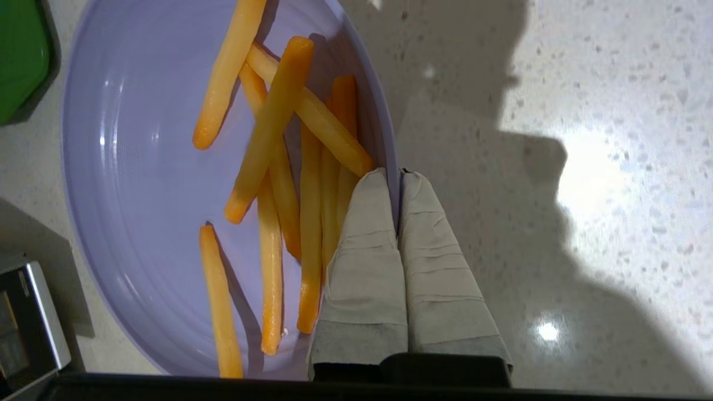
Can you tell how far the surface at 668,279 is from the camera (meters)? 0.158 m from the camera.
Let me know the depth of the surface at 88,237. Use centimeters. Looks like 20.5 cm.
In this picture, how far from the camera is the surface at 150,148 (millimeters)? 213 mm from the camera.
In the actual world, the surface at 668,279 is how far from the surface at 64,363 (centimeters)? I get 43.0 cm.
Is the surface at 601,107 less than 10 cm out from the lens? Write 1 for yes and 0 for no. 0
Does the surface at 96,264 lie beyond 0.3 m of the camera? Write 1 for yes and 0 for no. 0
